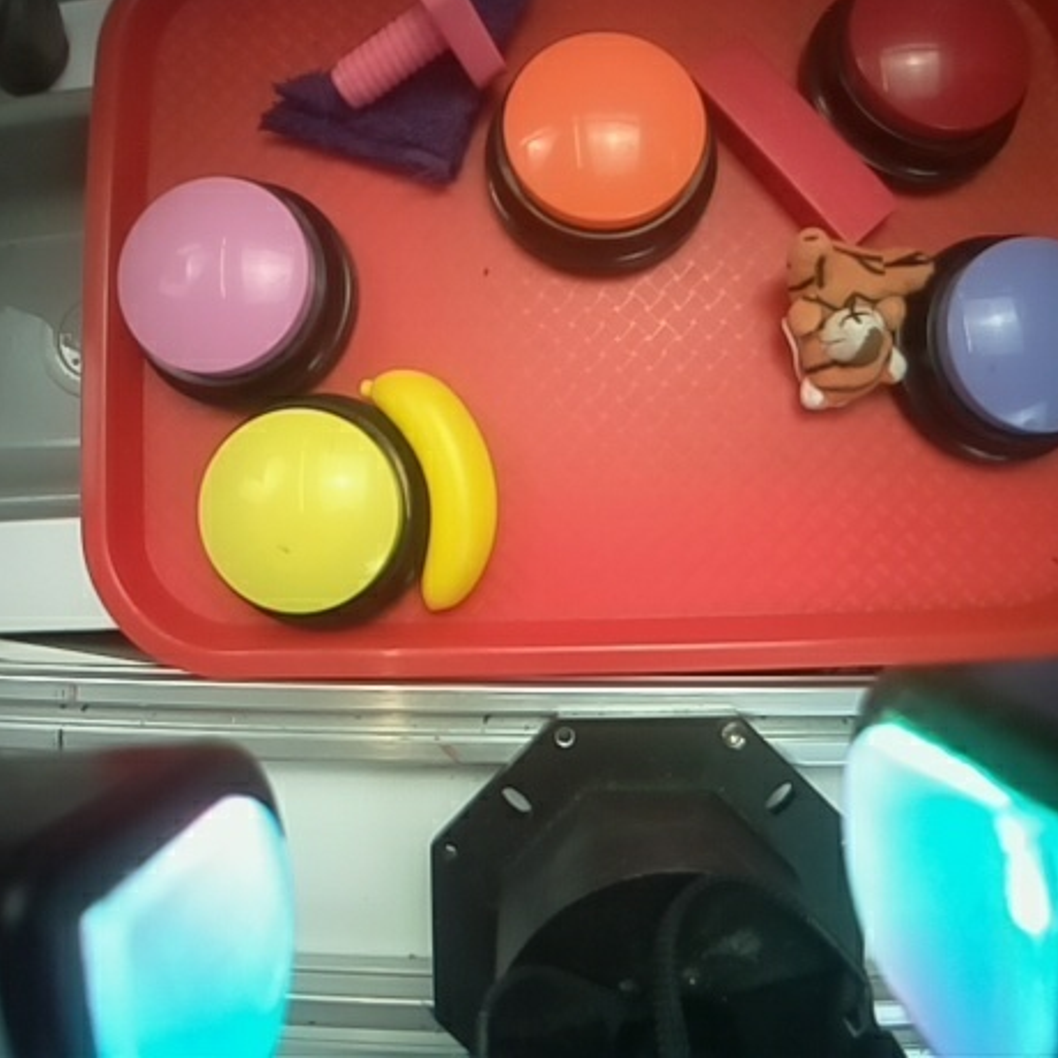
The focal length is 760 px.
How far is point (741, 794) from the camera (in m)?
0.260
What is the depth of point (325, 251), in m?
0.273
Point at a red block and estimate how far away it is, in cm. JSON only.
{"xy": [796, 146], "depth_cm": 28.0}
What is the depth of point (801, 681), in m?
0.282
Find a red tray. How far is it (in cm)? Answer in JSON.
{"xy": [640, 576], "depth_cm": 28.9}
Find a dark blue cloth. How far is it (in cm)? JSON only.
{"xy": [394, 106], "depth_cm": 28.0}
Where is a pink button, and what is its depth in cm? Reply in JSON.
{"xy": [224, 279], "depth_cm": 26.1}
